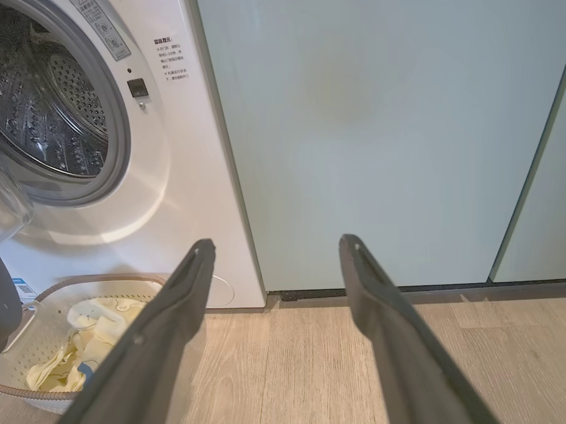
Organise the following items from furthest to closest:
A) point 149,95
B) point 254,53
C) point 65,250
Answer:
point 65,250
point 149,95
point 254,53

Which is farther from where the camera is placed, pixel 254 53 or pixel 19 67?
pixel 19 67

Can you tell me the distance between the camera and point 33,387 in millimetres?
493

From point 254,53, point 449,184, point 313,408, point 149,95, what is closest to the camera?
point 254,53

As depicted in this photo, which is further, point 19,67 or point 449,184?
point 19,67

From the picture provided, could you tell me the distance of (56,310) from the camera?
0.586 metres

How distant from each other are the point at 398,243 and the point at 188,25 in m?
0.432

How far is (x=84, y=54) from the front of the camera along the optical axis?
36.0 centimetres

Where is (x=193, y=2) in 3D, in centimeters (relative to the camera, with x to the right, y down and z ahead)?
(-9.6, -22.4, 31.1)

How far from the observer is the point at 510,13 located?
0.308 meters

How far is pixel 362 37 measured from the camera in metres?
0.326

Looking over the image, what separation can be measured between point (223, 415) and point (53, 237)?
1.454 feet

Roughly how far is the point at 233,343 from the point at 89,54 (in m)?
0.534

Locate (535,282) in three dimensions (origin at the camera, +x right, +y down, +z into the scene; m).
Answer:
(0.503, 0.142, 0.595)

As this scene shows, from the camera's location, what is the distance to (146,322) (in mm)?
68

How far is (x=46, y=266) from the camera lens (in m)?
0.592

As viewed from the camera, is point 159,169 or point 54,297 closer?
point 159,169

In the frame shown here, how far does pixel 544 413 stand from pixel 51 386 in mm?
807

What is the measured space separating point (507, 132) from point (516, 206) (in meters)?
0.131

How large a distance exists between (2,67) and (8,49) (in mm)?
35

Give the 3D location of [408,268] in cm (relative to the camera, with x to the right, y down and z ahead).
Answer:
(22.1, 10.0, 54.1)

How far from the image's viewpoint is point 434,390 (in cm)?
5.9

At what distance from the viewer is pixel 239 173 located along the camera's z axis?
1.423 feet
